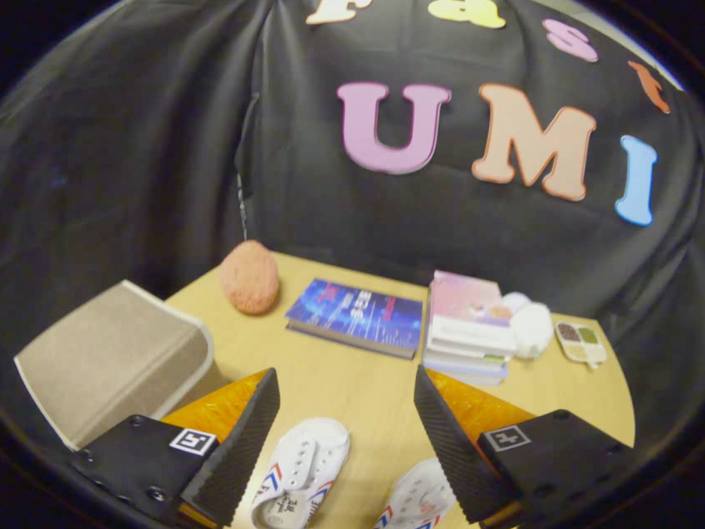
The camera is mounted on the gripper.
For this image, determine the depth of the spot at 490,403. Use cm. about 9.8 cm
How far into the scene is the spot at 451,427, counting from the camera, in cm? about 8.5 cm
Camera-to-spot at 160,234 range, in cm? about 65.6 cm
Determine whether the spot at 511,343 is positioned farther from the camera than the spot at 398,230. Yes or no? no
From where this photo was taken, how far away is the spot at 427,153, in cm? about 64.5 cm
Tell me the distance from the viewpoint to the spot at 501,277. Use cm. about 71.0 cm
